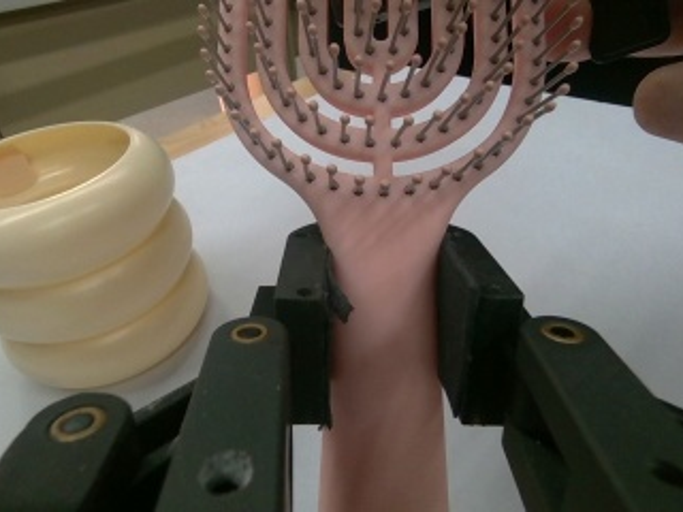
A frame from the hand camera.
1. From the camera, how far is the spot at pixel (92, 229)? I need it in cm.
approximately 17.3 cm
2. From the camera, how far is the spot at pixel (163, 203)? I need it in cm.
approximately 20.1 cm
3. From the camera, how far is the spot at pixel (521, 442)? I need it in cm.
approximately 7.4 cm
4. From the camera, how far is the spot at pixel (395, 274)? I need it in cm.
approximately 9.3 cm
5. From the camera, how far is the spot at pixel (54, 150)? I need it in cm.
approximately 22.8 cm
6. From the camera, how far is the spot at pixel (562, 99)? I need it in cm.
approximately 43.5 cm
